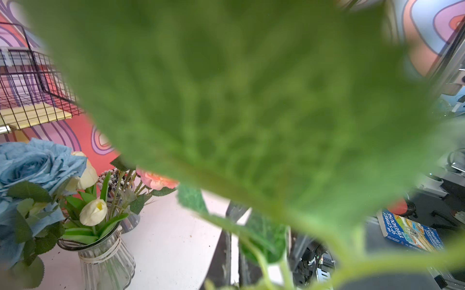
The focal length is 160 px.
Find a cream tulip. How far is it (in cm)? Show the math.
Location: (92, 214)
Opposite edges: (86, 204), (100, 221)
Size in pixels = sqrt((100 - 86)^2 + (221 - 204)^2) = 22 px
Real size ≈ 3.2 cm
Distance = focal length * real size / size in pixels = 160 * 3.2 / 22 = 23.3 cm
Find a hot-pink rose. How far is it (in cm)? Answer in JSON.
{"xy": [154, 180], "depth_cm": 24.0}
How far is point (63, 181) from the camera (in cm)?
19.4
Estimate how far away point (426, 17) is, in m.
0.464
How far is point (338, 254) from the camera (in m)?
0.081
